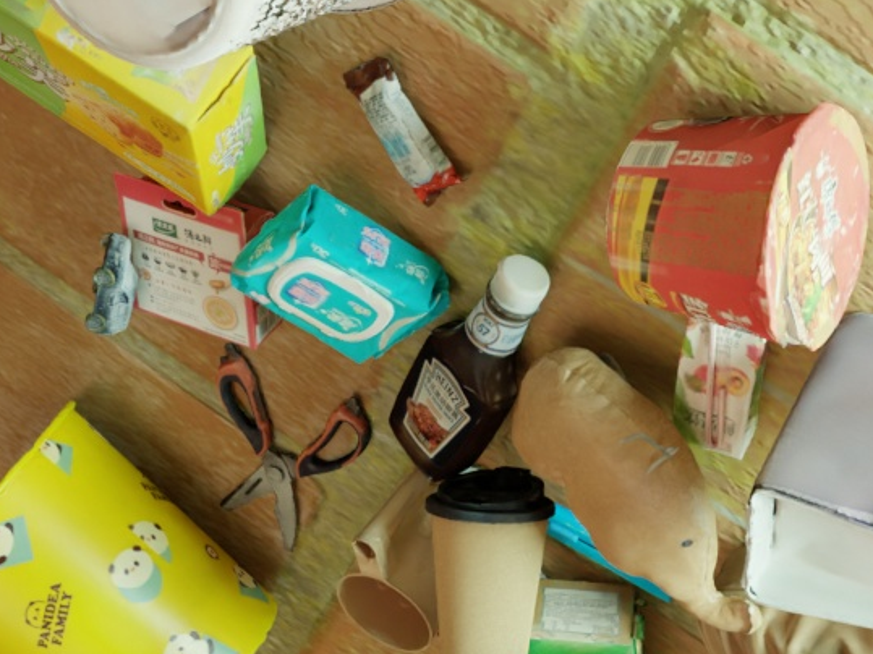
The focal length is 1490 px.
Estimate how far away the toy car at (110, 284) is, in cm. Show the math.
Edge pixels: (124, 234), (105, 336)
Real size across the line of sight ~ 7.7 cm
Size in the image = sqrt((124 - 105)**2 + (336 - 234)**2) = 104 px
Distance = focal length * real size / size in the image = 1490 * 7.7 / 104 = 110.3 cm
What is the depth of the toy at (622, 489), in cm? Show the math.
Edge pixels: (531, 364), (759, 628)
Real size across the line of sight ~ 23.1 cm
Size in the image = sqrt((759 - 531)**2 + (628 - 364)**2) = 349 px
Distance = focal length * real size / size in the image = 1490 * 23.1 / 349 = 98.6 cm
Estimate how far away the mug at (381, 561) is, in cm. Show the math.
Edge pixels: (411, 473), (413, 650)
Real size across the line of sight ~ 13.6 cm
Size in the image = sqrt((413 - 411)**2 + (650 - 473)**2) = 177 px
Distance = focal length * real size / size in the image = 1490 * 13.6 / 177 = 114.5 cm
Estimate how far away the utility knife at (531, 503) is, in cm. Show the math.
Edge pixels: (436, 508), (671, 599)
Real size across the line of sight ~ 19.1 cm
Size in the image = sqrt((671 - 436)**2 + (599 - 508)**2) = 252 px
Distance = focal length * real size / size in the image = 1490 * 19.1 / 252 = 112.9 cm
